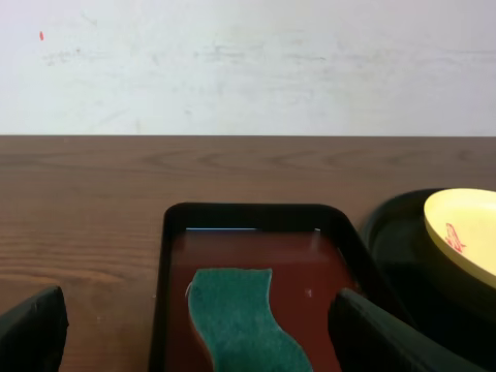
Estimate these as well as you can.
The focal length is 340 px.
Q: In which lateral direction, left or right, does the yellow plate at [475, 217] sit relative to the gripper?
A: right
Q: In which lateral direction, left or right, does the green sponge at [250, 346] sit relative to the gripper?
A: right
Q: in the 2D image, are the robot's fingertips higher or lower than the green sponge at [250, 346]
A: higher
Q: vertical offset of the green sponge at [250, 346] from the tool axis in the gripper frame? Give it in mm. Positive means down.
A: 129
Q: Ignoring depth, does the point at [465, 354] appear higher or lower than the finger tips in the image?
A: lower
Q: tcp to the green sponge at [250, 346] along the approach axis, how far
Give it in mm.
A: 88
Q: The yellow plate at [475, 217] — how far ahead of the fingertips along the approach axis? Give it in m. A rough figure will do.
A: 0.27
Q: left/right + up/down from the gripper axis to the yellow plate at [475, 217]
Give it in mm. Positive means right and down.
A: (330, 135)
